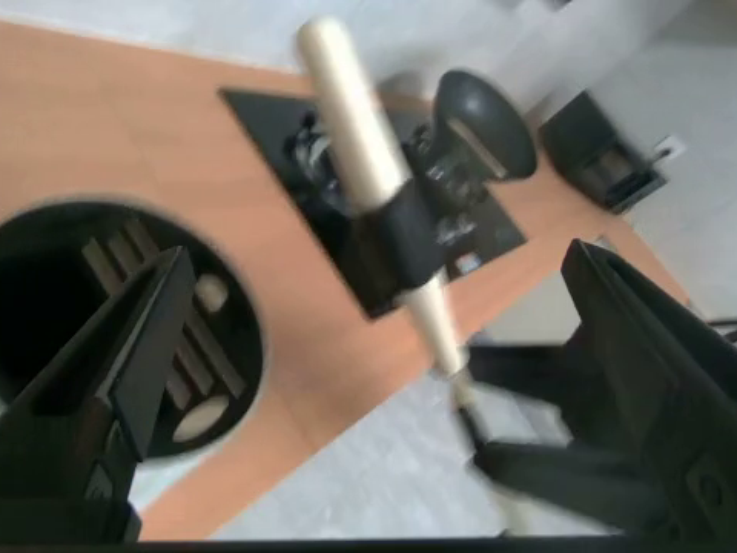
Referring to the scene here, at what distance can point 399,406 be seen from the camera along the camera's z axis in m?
1.967

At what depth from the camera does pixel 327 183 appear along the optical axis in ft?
2.693

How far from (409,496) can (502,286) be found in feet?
3.559

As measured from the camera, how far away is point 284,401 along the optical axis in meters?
0.524

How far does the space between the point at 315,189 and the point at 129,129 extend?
295mm

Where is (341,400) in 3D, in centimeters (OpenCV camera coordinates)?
(-3.4, 14.8, 58.9)

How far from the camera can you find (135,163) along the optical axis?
0.553 meters

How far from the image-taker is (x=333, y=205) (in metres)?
0.807

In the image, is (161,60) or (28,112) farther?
(161,60)

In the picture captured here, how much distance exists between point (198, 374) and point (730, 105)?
6.070 feet

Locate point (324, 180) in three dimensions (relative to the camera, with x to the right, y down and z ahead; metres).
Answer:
(-0.075, -0.160, 0.825)

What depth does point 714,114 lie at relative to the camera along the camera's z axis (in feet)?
5.132

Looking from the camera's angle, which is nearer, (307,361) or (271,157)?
(307,361)

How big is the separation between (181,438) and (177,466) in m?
0.012

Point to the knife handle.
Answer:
(353,108)

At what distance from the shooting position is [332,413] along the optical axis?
1.859ft

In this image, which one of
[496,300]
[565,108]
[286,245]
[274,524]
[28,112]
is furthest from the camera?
[565,108]

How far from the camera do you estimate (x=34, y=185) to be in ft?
1.469
